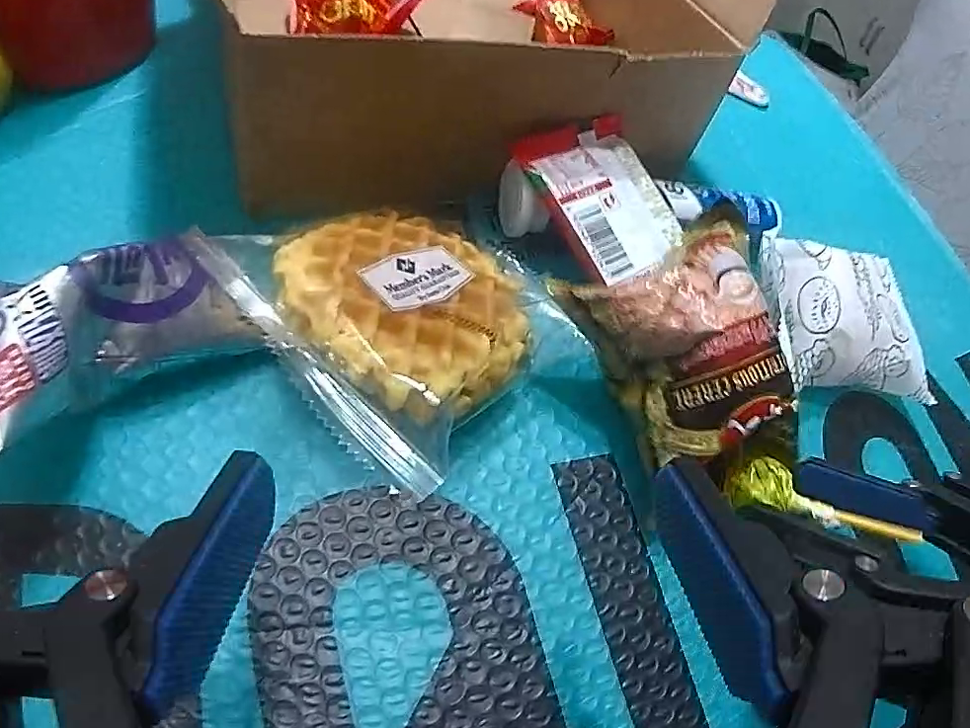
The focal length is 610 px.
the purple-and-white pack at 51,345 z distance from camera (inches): 5.2
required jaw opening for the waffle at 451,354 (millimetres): 78
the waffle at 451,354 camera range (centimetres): 18.0
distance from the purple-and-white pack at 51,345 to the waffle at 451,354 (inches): 4.5
